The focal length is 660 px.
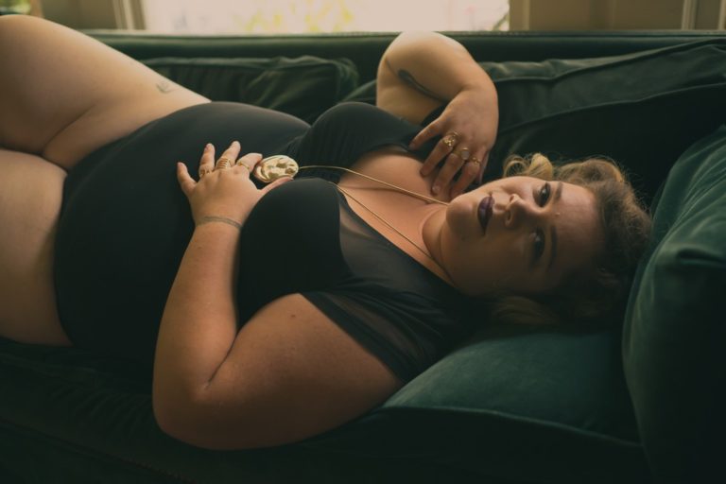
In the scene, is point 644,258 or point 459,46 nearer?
point 644,258

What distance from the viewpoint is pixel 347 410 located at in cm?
98

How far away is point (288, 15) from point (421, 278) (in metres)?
1.71

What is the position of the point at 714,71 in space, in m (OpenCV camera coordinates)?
(0.68, -0.33, 1.28)

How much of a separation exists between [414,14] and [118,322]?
62.8 inches

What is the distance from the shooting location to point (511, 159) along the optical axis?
4.66ft

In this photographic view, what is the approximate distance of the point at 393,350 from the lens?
1.03 metres

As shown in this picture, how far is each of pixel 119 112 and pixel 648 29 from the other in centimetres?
144

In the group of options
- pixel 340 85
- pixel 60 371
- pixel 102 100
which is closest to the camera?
pixel 60 371

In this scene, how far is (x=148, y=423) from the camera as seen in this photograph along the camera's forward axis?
1138mm

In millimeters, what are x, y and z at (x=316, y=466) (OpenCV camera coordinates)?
(-73, 349, 1028)

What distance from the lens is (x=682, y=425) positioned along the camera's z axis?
2.49ft

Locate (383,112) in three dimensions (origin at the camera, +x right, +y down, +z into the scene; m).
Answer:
(0.04, -0.28, 1.43)

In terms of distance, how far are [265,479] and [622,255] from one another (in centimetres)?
71

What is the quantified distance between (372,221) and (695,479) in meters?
0.69

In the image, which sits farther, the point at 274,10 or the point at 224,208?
the point at 274,10

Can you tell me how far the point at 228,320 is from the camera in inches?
41.8

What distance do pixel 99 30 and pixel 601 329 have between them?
222cm

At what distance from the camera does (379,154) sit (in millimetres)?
1389

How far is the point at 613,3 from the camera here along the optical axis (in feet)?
6.20

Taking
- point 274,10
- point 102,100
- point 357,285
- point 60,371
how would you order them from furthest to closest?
1. point 274,10
2. point 102,100
3. point 60,371
4. point 357,285

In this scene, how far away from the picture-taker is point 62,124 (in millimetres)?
1500

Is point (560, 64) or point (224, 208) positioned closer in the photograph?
point (224, 208)
